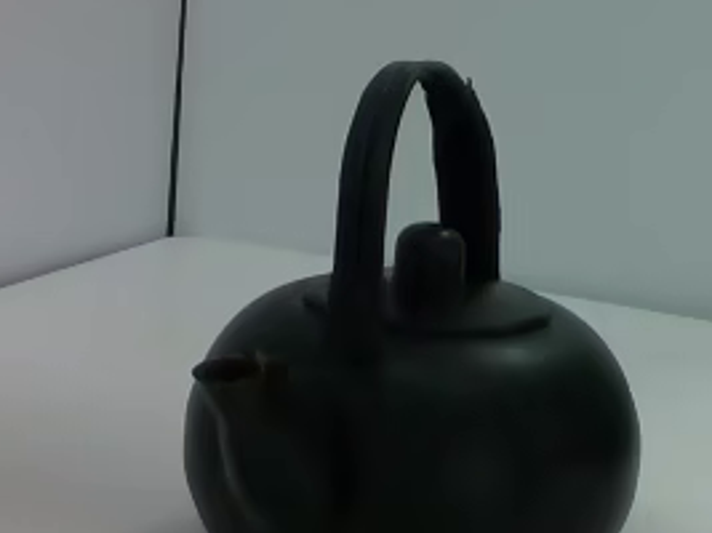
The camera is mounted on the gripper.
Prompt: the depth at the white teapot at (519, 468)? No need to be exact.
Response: I don't see the white teapot anywhere in the frame.

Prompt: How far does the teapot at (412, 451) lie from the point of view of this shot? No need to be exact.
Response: From the lens, the teapot at (412, 451) is about 0.43 m away.

